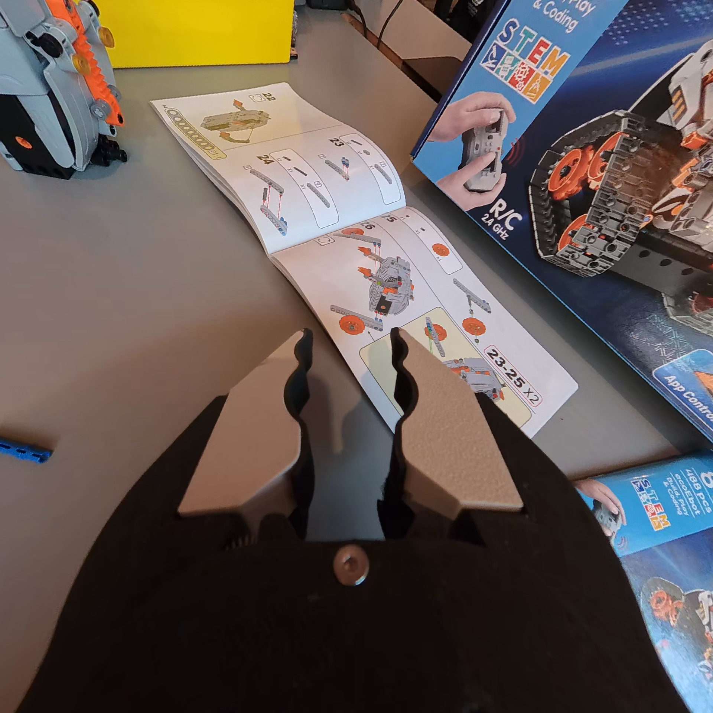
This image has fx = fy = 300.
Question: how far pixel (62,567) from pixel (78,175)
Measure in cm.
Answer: Roughly 22.5 centimeters

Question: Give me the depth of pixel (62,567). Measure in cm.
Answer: Roughly 11.3 centimeters

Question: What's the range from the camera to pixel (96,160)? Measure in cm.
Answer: Roughly 19.6 centimeters

